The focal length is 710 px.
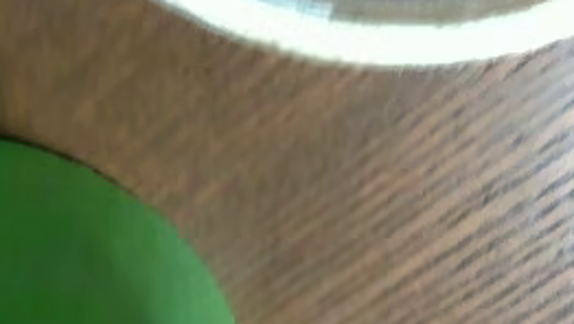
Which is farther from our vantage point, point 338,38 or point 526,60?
point 526,60

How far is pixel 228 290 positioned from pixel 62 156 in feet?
0.10

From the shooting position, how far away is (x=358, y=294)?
0.354ft

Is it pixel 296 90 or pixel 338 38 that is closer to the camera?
pixel 338 38

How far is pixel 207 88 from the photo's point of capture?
0.10 m

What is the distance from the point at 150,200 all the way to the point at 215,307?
0.02 metres

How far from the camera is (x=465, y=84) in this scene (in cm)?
9.8

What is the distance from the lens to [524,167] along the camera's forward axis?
0.336 ft

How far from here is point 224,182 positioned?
0.10 meters

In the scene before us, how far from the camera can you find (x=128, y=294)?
7.9cm

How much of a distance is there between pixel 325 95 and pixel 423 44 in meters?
0.03

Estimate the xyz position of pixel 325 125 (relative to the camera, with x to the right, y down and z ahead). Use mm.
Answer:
(5, -5, 99)

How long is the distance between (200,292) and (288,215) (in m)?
0.02

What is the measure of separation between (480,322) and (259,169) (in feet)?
0.14

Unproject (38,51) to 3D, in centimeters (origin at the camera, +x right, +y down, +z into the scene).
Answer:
(-3.3, -1.5, 9.3)

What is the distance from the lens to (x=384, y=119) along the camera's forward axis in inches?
3.89

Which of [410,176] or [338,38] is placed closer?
[338,38]

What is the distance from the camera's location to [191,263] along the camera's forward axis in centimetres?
10.0

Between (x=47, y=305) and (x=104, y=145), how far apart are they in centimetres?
3.4

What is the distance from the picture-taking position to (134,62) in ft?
0.31

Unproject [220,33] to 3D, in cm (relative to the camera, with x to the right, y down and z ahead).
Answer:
(-0.9, -1.7, 9.4)
